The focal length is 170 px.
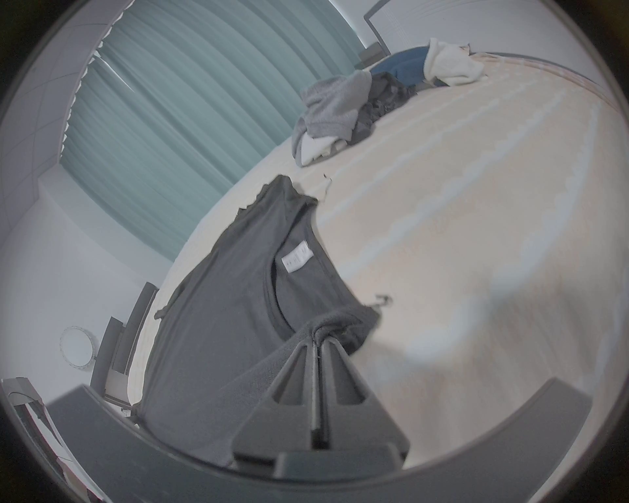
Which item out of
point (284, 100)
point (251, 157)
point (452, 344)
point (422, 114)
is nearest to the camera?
point (452, 344)

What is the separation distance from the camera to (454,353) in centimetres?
6.1

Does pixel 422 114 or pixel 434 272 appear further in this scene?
pixel 422 114

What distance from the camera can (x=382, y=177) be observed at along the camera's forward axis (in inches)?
6.74

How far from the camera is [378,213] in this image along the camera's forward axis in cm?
14.6

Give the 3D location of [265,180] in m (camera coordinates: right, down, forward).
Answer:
(-0.162, -0.236, 0.526)

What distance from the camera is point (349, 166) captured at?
0.231 m

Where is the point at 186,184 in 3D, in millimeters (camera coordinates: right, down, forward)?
(-1286, -674, 1392)

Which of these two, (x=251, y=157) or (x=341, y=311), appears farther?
(x=251, y=157)

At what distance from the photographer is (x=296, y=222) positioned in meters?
0.214

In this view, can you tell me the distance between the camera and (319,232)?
0.182m

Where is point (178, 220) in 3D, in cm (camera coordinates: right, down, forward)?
(-160.7, -36.5, 165.5)

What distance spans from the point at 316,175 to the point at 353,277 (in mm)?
217

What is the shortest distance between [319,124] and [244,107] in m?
1.352

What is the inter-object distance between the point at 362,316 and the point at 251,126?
5.277ft

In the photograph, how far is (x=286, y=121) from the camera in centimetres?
117.5

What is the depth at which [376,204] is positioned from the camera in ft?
0.508

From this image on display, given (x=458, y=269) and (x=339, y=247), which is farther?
(x=339, y=247)

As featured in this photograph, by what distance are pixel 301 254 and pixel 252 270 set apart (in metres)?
0.078

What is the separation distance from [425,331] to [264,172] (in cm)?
70.4

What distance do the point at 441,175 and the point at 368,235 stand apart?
3.49 inches

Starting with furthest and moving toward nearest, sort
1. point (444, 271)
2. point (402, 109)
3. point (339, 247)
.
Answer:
point (402, 109) > point (339, 247) > point (444, 271)

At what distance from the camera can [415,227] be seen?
11.5 centimetres
